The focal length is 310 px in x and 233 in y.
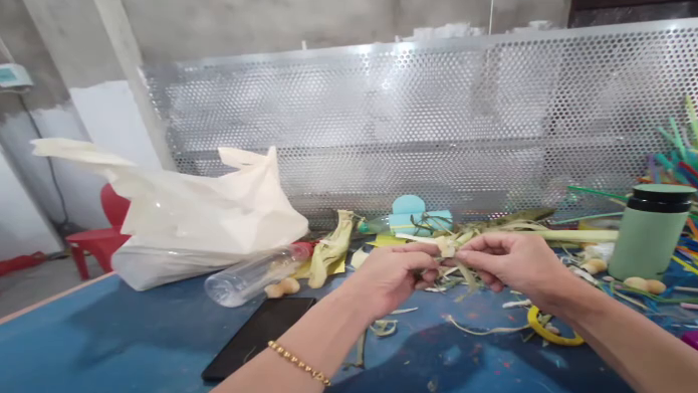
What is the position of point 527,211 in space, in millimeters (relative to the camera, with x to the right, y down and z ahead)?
(402, 44, 660)

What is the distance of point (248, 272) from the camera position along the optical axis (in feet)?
1.582

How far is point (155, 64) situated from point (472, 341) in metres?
0.908

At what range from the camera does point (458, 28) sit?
81.38 inches

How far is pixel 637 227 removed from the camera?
1.295 feet

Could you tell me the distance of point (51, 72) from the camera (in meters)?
2.605

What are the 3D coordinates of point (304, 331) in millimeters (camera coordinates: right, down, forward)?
(-37, 150, 248)

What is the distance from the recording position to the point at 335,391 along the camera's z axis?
256 millimetres

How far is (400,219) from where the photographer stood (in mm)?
682

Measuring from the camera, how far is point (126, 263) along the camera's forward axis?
0.540 metres

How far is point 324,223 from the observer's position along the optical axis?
809 mm

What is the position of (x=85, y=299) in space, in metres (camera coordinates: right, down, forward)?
(-0.421, 0.223, 0.529)

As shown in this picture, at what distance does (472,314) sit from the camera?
1.179 feet

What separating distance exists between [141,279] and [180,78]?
55.1 centimetres

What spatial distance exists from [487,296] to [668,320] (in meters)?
0.202
